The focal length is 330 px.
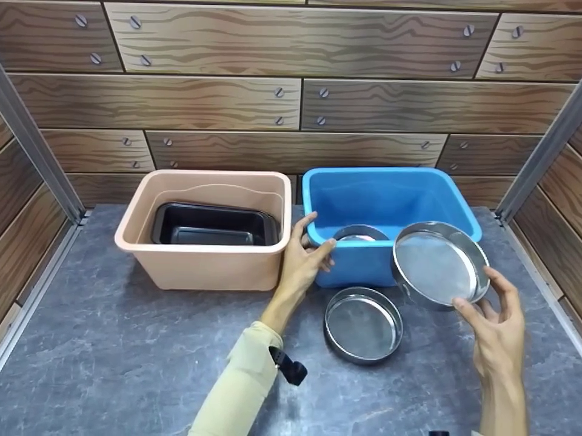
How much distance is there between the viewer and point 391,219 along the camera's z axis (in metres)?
0.852

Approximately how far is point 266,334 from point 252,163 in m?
0.456

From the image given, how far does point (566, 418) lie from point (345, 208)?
1.846 ft

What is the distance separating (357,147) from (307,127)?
0.135m

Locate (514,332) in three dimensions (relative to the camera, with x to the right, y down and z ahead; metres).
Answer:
(0.301, 0.155, 0.446)

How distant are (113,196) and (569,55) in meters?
1.092

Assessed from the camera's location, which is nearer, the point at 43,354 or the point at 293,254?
the point at 293,254

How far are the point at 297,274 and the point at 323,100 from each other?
1.251ft

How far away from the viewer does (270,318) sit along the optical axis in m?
0.512

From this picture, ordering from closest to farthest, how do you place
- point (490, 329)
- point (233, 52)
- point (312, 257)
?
1. point (490, 329)
2. point (312, 257)
3. point (233, 52)

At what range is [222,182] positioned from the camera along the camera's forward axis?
0.759 metres

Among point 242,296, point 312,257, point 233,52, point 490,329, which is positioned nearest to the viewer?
point 490,329

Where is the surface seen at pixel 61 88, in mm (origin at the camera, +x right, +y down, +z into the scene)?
(-463, -262, 663)

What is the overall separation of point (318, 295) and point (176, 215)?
37.0cm

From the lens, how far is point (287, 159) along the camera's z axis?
81.5cm

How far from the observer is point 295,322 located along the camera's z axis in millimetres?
680

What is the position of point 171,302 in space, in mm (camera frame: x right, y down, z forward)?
(-254, 179, 705)

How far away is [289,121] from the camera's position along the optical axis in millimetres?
734

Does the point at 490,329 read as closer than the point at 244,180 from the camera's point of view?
Yes

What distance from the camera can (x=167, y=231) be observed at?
0.728 m

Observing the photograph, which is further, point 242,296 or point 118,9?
point 242,296

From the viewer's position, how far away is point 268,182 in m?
0.766

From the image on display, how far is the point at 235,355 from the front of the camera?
47.9 centimetres
